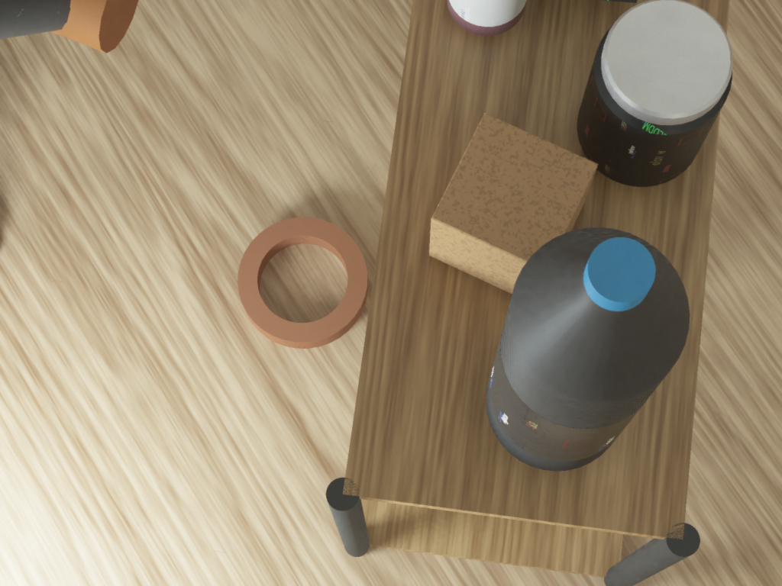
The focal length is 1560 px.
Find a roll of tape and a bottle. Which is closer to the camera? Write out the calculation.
Roll of tape: at (279, 242), depth: about 131.8 cm
Bottle: at (583, 346), depth: about 72.8 cm
Compare the depths: 72.8 < 131.8
Answer: bottle
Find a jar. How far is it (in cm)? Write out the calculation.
Location: (654, 91)
Endpoints: (593, 62), (713, 122)
Apparent span = sqrt((713 - 593)^2 + (122 - 62)^2) = 134 px
Actual span: about 8.0 cm
Distance from the camera = focal length * actual span / apparent span = 1560 * 8.0 / 134 = 93.1 cm
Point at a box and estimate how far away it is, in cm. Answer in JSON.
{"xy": [507, 201], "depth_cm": 94.0}
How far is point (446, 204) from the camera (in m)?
0.940
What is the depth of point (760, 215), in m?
1.346
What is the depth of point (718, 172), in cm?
135.6
